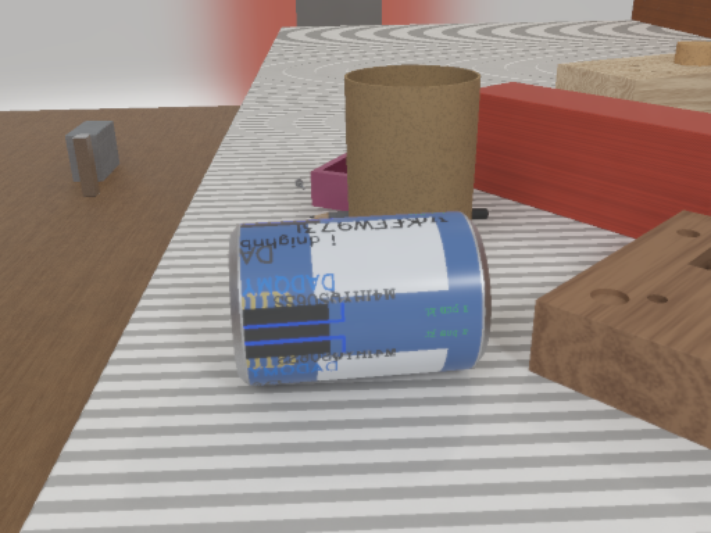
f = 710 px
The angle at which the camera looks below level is 24°.
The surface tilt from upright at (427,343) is 10°.
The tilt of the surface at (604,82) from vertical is 1°.
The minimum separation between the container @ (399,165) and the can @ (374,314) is 6 centimeters.
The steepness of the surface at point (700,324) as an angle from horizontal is 0°.
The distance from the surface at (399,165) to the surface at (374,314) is 14 centimeters.
